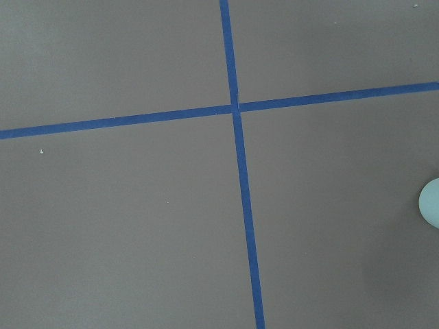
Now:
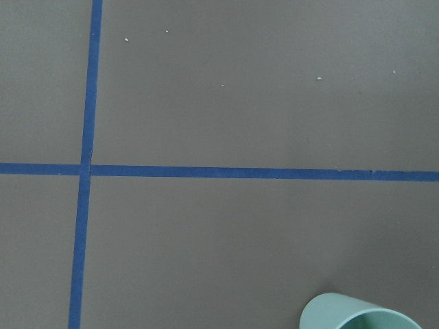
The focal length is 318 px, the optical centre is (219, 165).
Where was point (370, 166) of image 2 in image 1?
out of view
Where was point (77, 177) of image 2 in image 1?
[230, 114]
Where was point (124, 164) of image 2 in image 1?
[265, 100]
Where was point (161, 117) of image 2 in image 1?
[289, 57]
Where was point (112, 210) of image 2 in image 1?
[262, 136]
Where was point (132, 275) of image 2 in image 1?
[285, 183]
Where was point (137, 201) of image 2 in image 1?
[280, 127]
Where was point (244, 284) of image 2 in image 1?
[372, 180]
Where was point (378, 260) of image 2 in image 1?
out of view
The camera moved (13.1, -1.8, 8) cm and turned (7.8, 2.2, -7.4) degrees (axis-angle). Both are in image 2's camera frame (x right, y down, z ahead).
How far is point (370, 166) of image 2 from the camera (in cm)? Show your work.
In image 1: out of view, so can't triangulate
Depth by eye ~ 30.0 cm
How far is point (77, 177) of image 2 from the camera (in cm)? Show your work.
In image 1: (230, 114)
Lens distortion: small
With the camera's turn undone = (230, 114) rotated by (-7.8, -2.2, 7.4) degrees = (221, 159)
Parallax in x = 221 - 77 = 144 px
Pixels from centre = 221 - 219 = 2 px
Depth = (focal length * move right - pixels from centre * move ahead) / parallax = (318 * 13.1 - 2 * 8) / 144 = (4165.8 - 16) / 144 = 4149.8 / 144 = 28.8 cm
